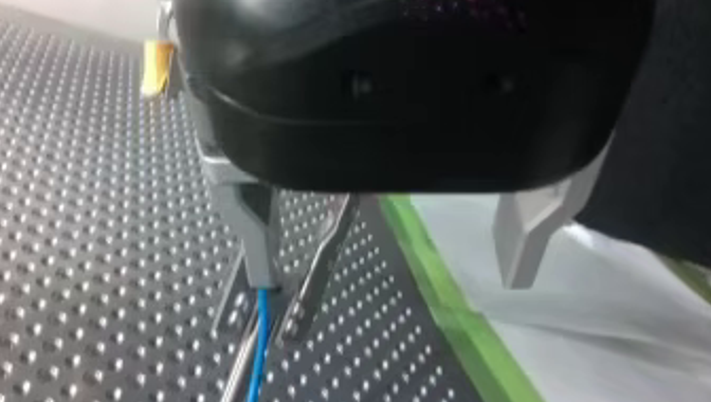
<question>Need the closer of the spot at (x=176, y=206) and the spot at (x=593, y=244) to the camera.</question>
<answer>That would be the spot at (x=176, y=206).</answer>
<question>Which is closer to where the photo was taken from, the spot at (x=337, y=400) or the spot at (x=360, y=324)?</question>
<answer>That would be the spot at (x=337, y=400).</answer>
<question>Estimate how far from the lens the spot at (x=312, y=350) is.</question>
<answer>Estimated at 0.387 m.</answer>
<question>What is the Euclidean distance between the spot at (x=312, y=350) and the spot at (x=176, y=206)?</question>
<answer>Best guess: 0.163 m.</answer>
<question>I'd like the distance from the camera to the spot at (x=301, y=354).</question>
<answer>That's 0.377 m.</answer>
<question>depth of the spot at (x=26, y=314)</question>
<answer>0.325 m, roughly.</answer>
<question>I'd like to know the distance between the spot at (x=26, y=314) and the spot at (x=337, y=400).</question>
<answer>~0.170 m</answer>
